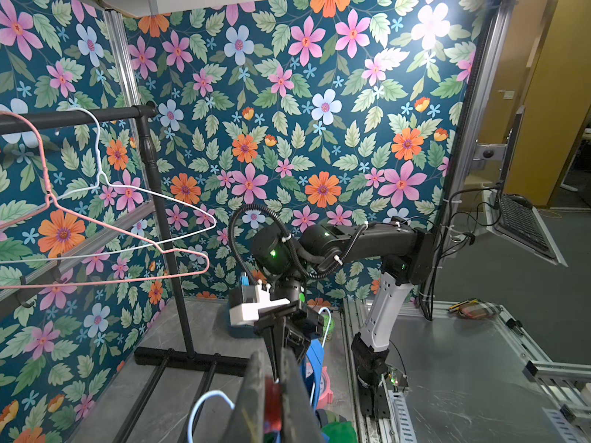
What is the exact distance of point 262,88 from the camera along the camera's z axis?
77.1 cm

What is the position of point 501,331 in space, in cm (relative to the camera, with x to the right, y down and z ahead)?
(72.7, 36.7, 93.6)

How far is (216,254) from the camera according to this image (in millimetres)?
1044

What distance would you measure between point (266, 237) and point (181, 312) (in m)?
0.445

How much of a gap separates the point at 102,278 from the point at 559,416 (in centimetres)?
130.7

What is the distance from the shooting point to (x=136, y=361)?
0.778m

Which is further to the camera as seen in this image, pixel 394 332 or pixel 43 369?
pixel 394 332

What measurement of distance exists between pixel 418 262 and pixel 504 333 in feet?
2.183

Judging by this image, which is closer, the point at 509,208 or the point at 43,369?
the point at 43,369

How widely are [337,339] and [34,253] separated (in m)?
0.887

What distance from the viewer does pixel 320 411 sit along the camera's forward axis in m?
0.623

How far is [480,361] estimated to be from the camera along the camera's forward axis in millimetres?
828

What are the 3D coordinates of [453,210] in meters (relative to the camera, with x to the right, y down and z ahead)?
(0.511, -0.032, 0.848)

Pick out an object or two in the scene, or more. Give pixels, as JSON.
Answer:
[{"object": "pink hanger", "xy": [48, 194]}, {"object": "white hanger", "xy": [99, 178]}]

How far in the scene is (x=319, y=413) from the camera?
610mm

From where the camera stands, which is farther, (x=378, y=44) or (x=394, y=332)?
(x=394, y=332)

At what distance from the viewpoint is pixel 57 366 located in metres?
0.575

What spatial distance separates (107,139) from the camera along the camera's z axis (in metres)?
0.723
